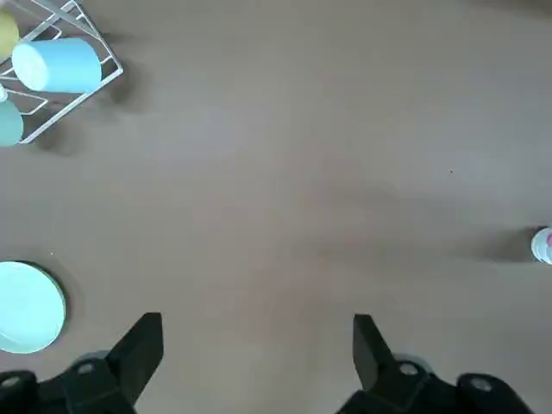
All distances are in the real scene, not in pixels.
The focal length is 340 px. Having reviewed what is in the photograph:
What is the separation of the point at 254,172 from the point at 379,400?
0.537 m

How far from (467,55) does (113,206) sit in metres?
0.675

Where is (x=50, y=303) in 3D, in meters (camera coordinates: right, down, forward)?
(-0.441, 0.178, 0.644)

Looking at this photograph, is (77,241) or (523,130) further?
(77,241)

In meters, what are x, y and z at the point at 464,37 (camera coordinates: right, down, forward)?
(0.312, -0.291, 0.554)

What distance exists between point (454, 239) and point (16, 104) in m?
0.821

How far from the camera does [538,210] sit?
23.27 inches

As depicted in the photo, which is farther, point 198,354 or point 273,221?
point 198,354

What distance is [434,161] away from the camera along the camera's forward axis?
585 millimetres

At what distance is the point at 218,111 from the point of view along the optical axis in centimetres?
58.6

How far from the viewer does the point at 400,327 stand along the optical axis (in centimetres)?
63.2

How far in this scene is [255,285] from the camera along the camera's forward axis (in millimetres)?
630

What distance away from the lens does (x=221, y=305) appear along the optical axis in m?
0.639

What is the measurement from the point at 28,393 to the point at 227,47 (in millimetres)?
581

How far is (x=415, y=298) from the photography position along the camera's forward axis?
623mm

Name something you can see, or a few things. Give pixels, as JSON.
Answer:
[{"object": "bottle", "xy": [543, 244]}]

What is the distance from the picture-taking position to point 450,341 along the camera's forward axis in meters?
0.633

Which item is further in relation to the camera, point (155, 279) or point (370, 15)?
point (155, 279)
